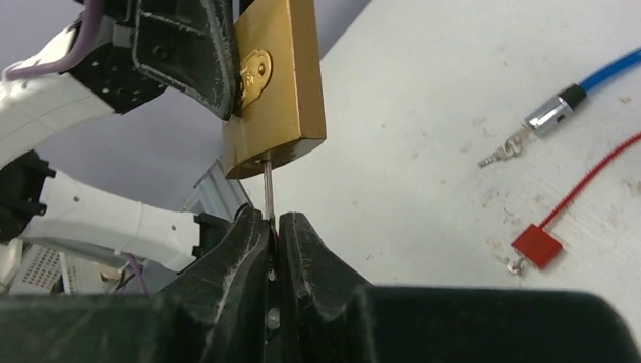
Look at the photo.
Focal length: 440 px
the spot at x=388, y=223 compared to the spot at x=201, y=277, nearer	the spot at x=201, y=277
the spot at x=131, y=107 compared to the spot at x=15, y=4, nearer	the spot at x=131, y=107
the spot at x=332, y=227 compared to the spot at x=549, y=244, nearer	the spot at x=549, y=244
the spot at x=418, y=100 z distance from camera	628 millimeters
